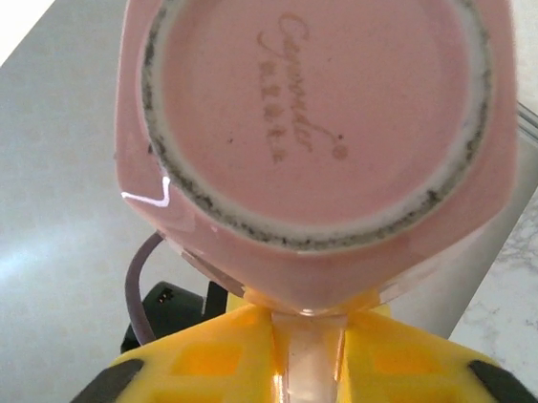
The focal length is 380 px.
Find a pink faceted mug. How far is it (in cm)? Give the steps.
Position in the image: (317, 99)
Edge pixels: (117, 129), (515, 129)
Size in the image = 515 − 117 = 398 px
True size ≈ 7.2 cm
Depth = focal length × true size ÷ size in the image = 380 × 7.2 ÷ 398 = 6.9 cm
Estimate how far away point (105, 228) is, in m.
0.662
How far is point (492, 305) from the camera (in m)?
0.638
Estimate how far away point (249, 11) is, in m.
0.067
